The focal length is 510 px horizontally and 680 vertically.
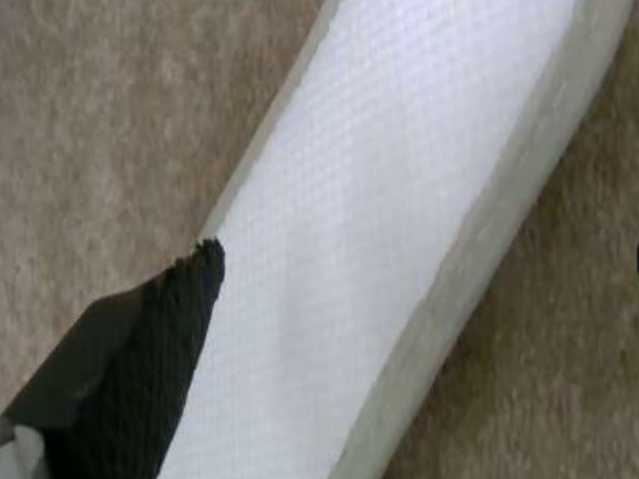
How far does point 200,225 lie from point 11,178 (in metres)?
0.15

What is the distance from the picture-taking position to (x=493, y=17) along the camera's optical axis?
13.2 cm

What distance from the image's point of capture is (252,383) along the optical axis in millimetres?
177

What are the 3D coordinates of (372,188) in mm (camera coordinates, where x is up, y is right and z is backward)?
(11, 16, -152)

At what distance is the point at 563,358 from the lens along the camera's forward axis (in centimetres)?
13.9

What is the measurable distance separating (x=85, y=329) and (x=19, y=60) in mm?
243

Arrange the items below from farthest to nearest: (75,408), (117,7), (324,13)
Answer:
(117,7)
(324,13)
(75,408)

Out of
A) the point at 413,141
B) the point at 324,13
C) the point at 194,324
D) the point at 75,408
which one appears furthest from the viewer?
the point at 324,13

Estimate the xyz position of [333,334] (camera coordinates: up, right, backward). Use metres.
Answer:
(-0.022, 0.005, -0.157)

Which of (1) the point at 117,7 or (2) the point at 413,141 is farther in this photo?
(1) the point at 117,7

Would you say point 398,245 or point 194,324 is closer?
point 194,324

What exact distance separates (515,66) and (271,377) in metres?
0.10

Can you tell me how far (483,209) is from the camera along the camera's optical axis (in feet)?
0.43

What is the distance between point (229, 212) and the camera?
0.19 m

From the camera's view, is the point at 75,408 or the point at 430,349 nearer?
the point at 75,408

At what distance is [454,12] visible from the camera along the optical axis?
139mm

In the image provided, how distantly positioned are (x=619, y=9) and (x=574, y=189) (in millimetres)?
38

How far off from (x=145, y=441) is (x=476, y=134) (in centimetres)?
9.5

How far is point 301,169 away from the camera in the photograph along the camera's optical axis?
171 mm

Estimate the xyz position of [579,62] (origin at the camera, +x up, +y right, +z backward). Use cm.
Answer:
(3.3, 6.4, -11.9)

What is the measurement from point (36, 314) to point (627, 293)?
0.28 m

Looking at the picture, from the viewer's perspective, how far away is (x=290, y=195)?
173mm

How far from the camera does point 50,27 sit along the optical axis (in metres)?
0.28
